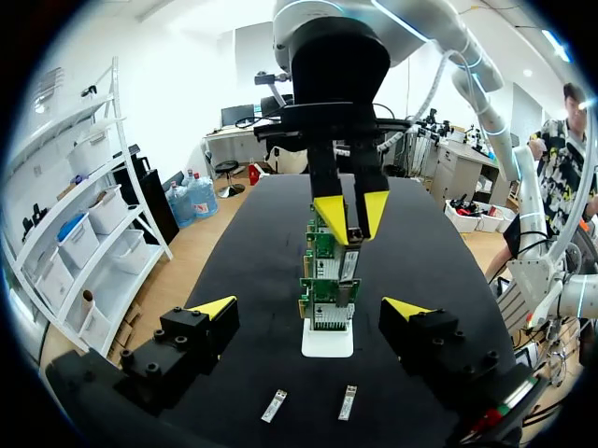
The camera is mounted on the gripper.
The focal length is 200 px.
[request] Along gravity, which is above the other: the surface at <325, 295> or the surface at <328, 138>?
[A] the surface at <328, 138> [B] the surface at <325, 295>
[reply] A
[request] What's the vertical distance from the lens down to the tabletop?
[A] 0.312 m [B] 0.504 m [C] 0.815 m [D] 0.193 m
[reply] A
